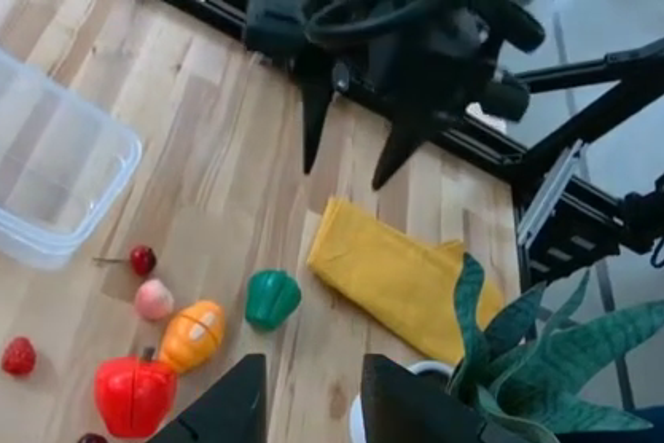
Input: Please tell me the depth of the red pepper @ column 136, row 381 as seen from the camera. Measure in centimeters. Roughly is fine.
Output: About 36 centimeters.
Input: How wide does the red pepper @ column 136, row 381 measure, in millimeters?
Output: About 55 millimeters.
